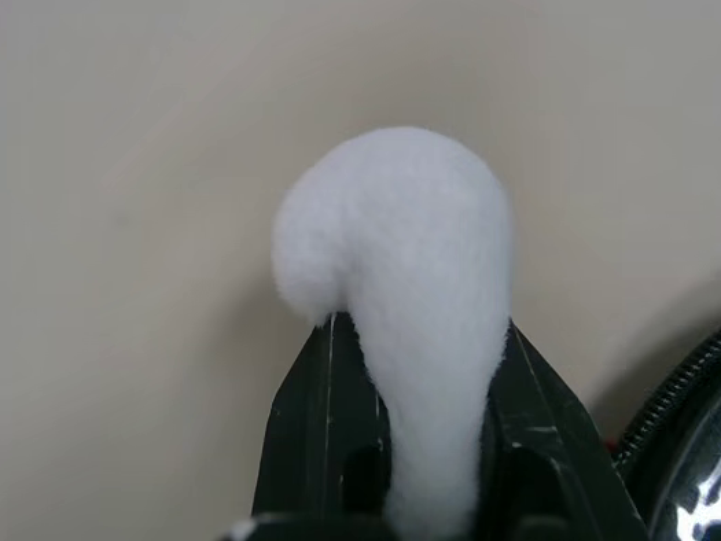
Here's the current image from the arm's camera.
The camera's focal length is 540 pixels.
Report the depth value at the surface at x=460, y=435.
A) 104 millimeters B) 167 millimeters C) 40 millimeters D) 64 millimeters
D)
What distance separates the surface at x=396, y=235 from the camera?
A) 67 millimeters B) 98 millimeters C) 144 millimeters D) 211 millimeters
A)
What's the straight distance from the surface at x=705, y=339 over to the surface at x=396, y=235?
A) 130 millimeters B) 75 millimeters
B)
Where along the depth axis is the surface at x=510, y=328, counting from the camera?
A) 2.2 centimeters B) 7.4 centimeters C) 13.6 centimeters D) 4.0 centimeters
B)
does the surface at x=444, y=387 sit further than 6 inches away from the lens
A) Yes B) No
B)
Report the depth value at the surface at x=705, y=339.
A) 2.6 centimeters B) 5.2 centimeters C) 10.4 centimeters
C)
